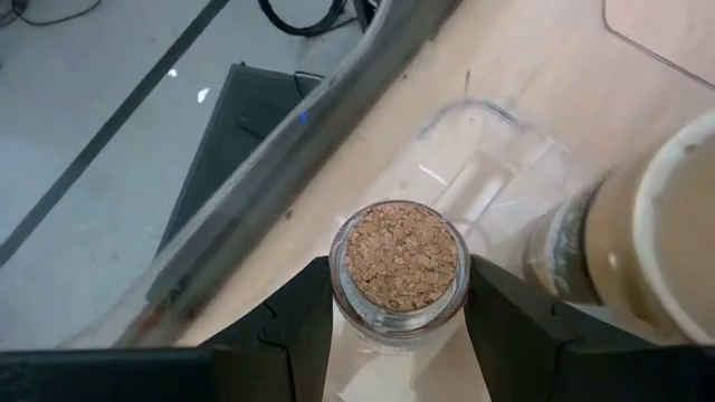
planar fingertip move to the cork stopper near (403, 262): right by 0.000 meters / up by 0.013 meters
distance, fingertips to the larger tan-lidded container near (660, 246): 0.064 meters
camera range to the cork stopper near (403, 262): 0.086 meters
